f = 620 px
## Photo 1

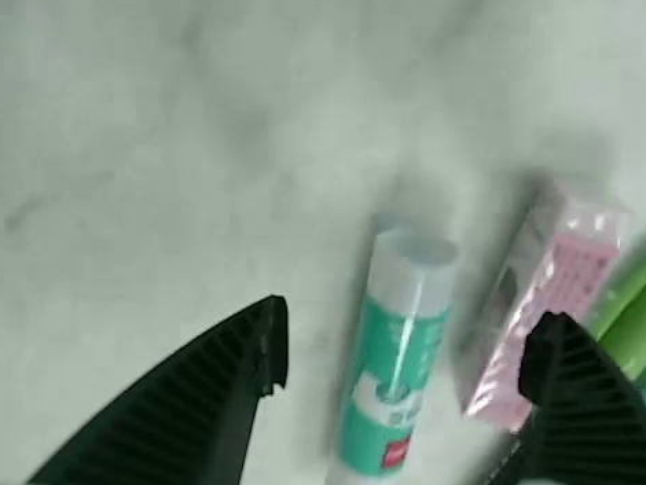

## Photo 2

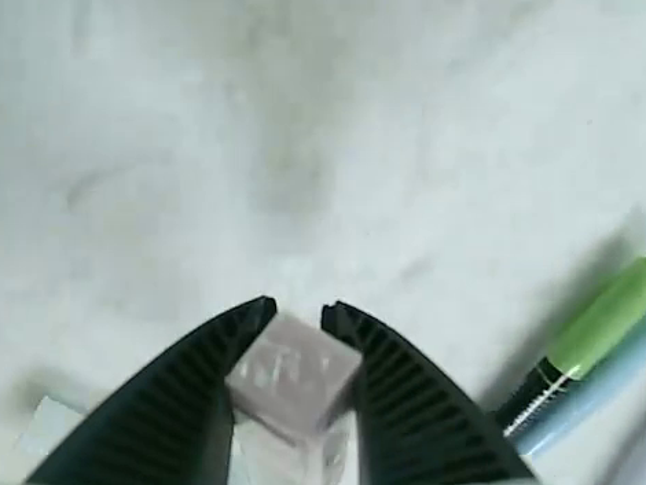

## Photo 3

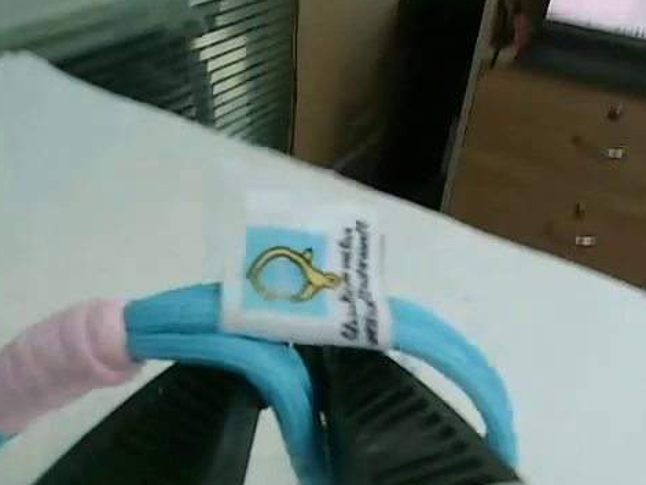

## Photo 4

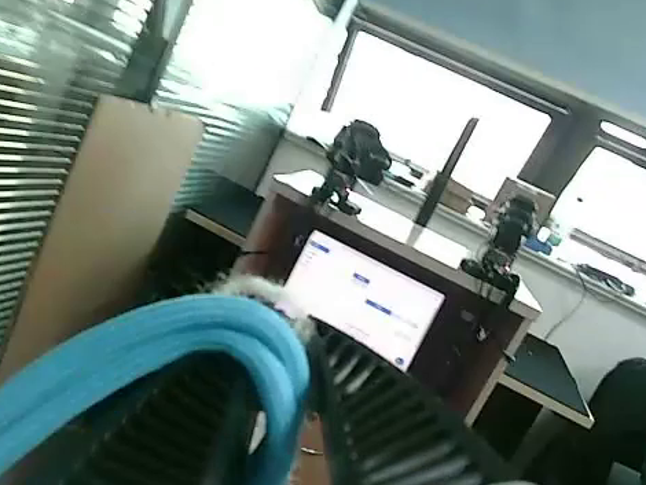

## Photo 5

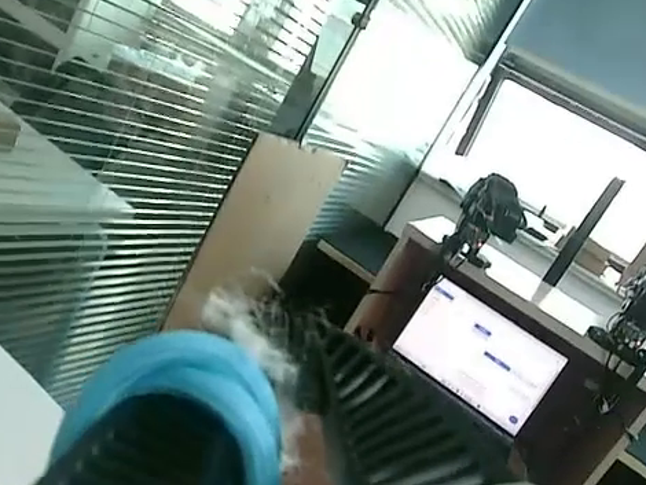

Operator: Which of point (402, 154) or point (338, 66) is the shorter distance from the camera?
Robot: point (338, 66)
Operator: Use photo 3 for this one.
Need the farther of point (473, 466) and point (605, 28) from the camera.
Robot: point (605, 28)
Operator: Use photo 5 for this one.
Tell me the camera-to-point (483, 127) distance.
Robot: 206.8 cm
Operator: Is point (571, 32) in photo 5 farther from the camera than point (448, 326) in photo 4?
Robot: yep
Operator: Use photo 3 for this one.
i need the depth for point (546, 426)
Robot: 35.0 cm
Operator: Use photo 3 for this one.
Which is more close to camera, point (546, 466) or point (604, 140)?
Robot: point (546, 466)
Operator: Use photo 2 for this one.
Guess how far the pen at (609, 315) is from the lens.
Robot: 17.4 cm
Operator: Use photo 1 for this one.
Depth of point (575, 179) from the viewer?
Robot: 14.3 cm
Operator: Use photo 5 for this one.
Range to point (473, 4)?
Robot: 164.3 cm
